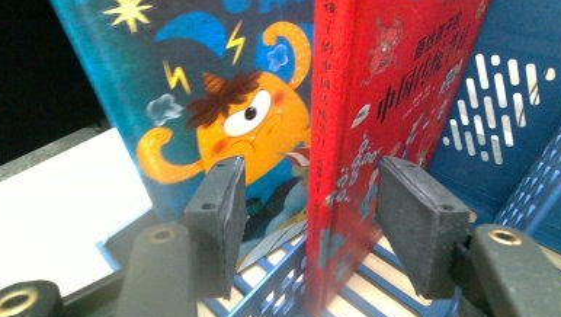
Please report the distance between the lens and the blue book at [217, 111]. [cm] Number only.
17.8
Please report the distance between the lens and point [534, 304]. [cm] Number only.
4.9
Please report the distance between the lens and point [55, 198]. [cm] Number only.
31.8
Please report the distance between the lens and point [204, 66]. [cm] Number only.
16.4
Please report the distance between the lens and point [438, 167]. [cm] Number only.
29.6
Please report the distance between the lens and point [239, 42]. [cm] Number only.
16.9
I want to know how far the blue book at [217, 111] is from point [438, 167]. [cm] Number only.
22.2
